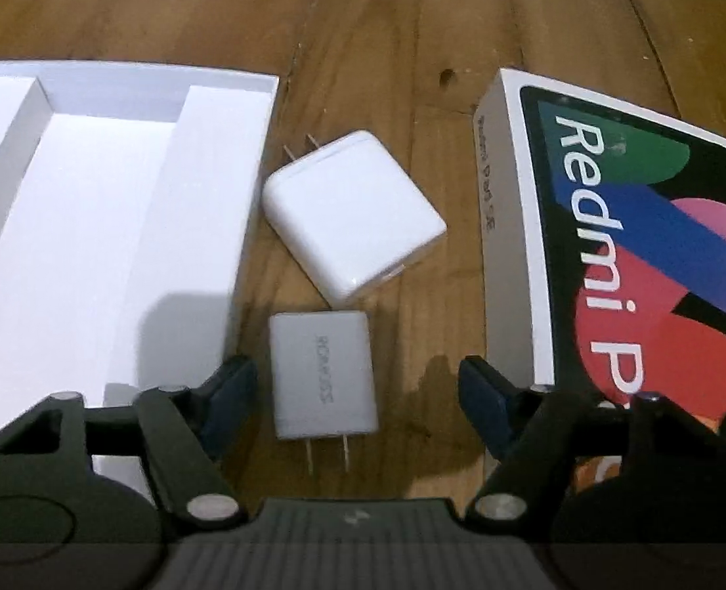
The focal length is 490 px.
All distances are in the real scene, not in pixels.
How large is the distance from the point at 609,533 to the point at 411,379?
0.138 m

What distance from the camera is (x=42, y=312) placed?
16.9 cm

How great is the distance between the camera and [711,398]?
16.0 centimetres

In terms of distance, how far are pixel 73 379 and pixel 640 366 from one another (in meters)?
0.212

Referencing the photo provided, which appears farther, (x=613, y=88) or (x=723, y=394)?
(x=613, y=88)

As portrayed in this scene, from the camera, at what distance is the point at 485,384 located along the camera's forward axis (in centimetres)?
12.5

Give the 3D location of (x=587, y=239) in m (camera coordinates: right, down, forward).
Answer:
(0.087, -0.020, 0.177)

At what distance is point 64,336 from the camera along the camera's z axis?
0.167 m

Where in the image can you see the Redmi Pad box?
[644, 252]

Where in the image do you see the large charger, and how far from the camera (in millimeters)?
[352,215], 174 millimeters

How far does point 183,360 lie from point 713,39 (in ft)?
1.728

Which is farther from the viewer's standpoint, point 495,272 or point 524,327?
point 495,272

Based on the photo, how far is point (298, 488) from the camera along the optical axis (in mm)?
170

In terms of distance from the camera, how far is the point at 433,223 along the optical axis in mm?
178

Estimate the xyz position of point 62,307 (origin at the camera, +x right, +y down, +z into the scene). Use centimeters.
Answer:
(-12.0, 0.7, 17.1)

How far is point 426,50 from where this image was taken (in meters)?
0.254

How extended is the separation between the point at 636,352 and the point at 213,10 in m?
0.277

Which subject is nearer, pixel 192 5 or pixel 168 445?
pixel 168 445

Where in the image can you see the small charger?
(320,373)

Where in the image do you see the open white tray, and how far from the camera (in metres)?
(20,252), 0.174 metres

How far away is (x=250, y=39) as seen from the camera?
23.7 centimetres
